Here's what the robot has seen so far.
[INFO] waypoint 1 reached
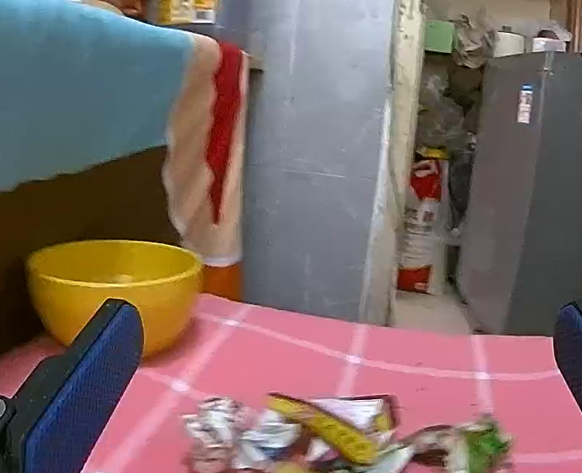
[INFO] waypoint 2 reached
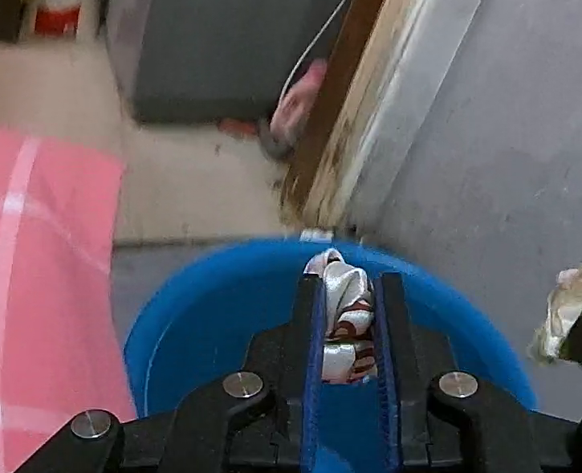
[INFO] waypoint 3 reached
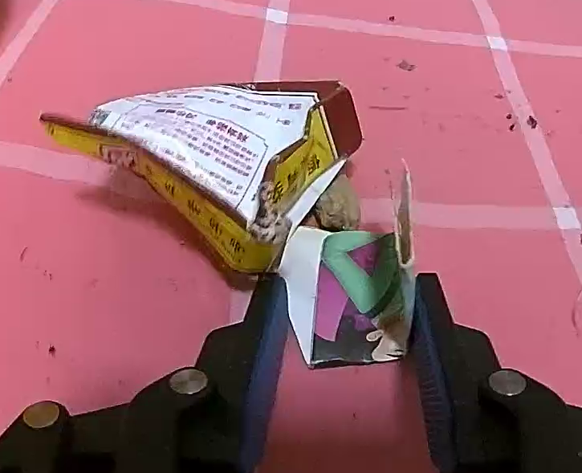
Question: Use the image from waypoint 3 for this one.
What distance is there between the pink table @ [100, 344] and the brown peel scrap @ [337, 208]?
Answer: 76 millimetres

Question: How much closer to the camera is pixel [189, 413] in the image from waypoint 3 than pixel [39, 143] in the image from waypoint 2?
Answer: 171 millimetres

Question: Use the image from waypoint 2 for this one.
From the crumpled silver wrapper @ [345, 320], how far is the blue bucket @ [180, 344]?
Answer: 239 millimetres

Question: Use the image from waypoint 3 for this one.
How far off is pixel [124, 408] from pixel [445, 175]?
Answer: 124 millimetres

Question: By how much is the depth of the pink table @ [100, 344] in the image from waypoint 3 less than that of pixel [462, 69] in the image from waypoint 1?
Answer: 1511 millimetres

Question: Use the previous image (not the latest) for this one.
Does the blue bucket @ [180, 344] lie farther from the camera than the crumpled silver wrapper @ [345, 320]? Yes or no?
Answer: yes

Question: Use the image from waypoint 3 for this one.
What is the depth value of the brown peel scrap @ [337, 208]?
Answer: 143 millimetres

